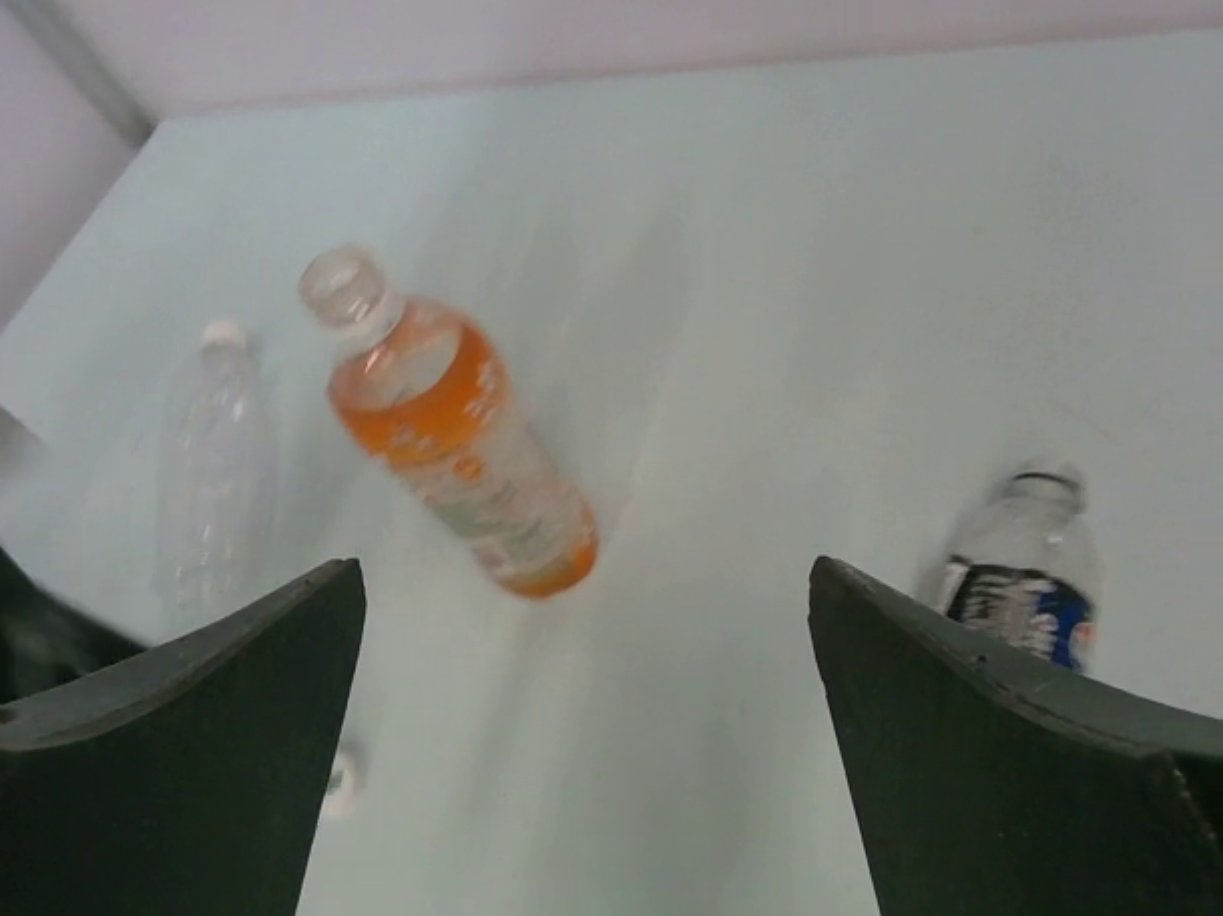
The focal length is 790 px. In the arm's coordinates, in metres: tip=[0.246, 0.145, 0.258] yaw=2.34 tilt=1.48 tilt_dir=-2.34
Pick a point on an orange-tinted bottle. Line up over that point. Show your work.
Orange-tinted bottle: pixel (416, 390)
Spot straight below the gripper: (751, 819)
Offset right in the picture ≈ -0.081 m
Offset up in the picture ≈ 0.113 m
Picture right, in the arm's axes = (cos(yaw), sin(yaw)) = (cos(2.34), sin(2.34)) = (-0.696, 0.718)
Picture up, in the arm's axes = (-sin(yaw), cos(yaw)) = (-0.718, -0.696)
Move = offset right × picture right + offset up × picture up = -0.081 × (-0.696, 0.718) + 0.113 × (-0.718, -0.696) = (-0.025, -0.137) m
New position = tip + move = (0.246, 0.145) + (-0.025, -0.137) = (0.221, 0.008) m
Distance to move = √((-0.025)² + (-0.137)²) = 0.139 m
Lined up already (within 0.02 m)? 0.139 ≥ 0.02, so no
